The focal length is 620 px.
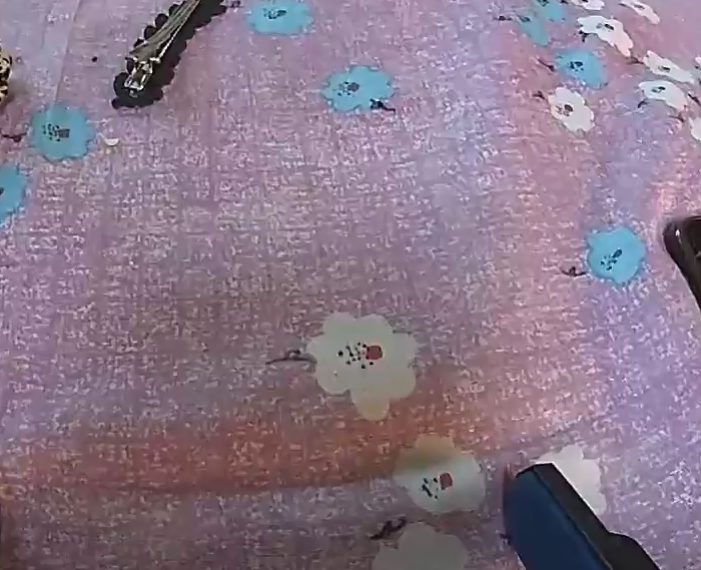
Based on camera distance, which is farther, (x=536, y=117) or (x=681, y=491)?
(x=536, y=117)

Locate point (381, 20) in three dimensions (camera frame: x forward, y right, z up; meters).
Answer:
(0.204, 0.013, 0.093)

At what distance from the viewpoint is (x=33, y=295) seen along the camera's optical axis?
0.128 metres

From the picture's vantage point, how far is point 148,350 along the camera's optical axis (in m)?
0.125

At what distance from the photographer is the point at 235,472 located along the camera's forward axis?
0.114 meters

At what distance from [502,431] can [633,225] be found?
76mm

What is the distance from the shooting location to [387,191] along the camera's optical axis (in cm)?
15.8

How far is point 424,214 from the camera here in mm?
155

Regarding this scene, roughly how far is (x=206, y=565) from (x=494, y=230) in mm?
104

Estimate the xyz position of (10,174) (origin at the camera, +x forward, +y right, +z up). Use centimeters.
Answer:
(14.6, -9.1, 3.1)

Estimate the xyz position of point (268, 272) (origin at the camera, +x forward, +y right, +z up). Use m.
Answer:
(0.140, -0.019, 0.003)

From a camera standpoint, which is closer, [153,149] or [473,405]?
[473,405]

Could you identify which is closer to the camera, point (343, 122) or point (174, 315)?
point (174, 315)

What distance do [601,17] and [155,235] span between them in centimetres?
20.7

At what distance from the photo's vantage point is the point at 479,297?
14.3cm

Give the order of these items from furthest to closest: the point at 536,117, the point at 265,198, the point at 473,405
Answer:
the point at 536,117
the point at 265,198
the point at 473,405

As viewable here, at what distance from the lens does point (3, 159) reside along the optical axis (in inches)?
5.85

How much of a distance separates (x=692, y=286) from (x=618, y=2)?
16.3cm

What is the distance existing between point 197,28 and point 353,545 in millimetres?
166

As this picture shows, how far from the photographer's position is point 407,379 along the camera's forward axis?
5.09 inches

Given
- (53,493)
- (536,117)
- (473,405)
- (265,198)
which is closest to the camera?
(53,493)

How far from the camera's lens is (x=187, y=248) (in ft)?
0.461

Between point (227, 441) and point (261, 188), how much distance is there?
0.066 metres
